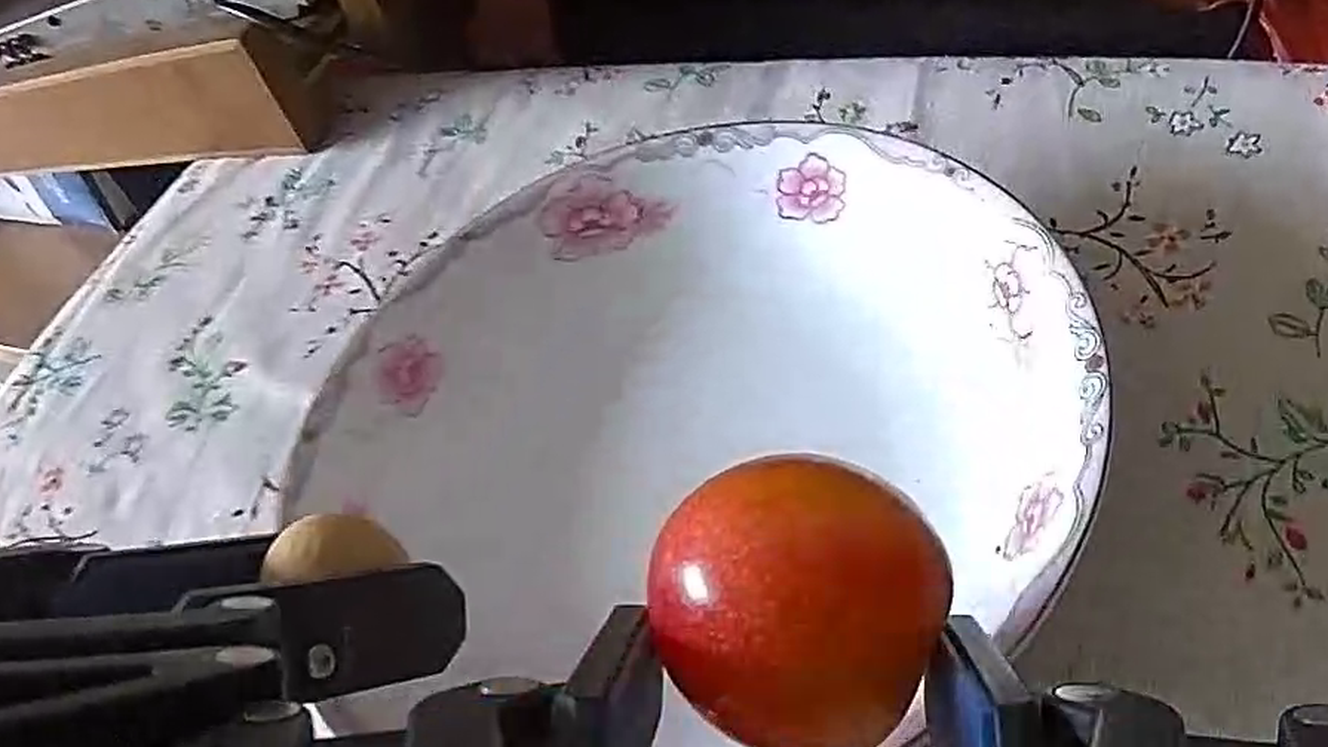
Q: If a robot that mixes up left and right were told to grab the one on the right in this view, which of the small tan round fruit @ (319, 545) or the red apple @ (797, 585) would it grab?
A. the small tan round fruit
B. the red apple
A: A.
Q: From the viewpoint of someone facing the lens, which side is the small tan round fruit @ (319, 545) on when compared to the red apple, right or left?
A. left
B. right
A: B.
